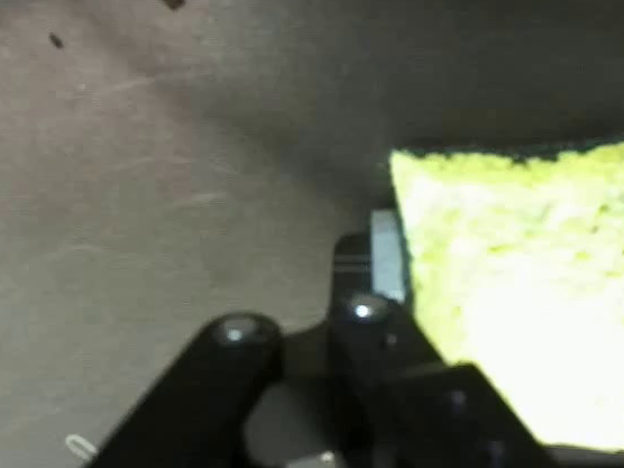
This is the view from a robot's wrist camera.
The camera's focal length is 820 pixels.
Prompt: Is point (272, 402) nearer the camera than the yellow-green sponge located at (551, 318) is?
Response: Yes.

